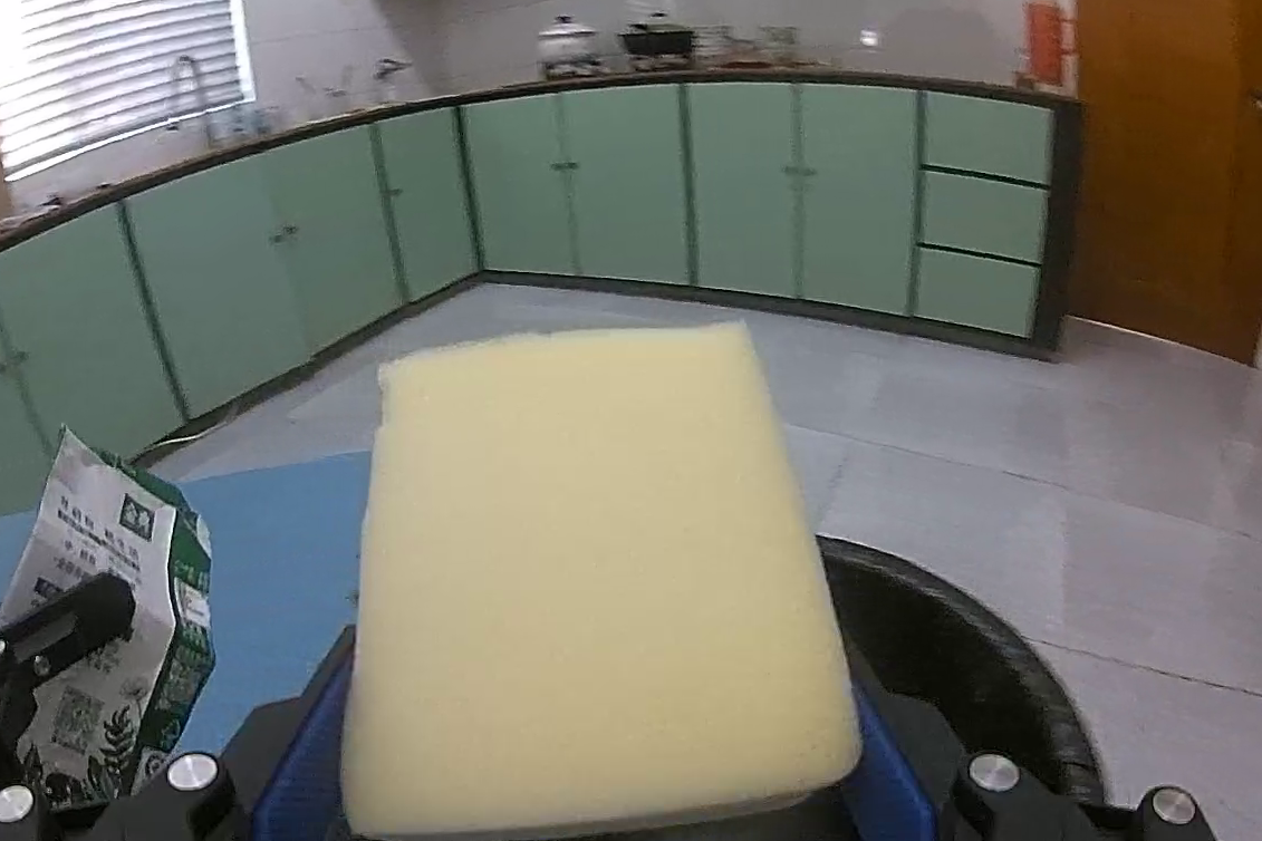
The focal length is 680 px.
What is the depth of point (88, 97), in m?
1.498
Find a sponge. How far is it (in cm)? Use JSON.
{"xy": [594, 582], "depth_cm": 10.0}
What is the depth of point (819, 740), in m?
0.085
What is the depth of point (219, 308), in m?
1.704
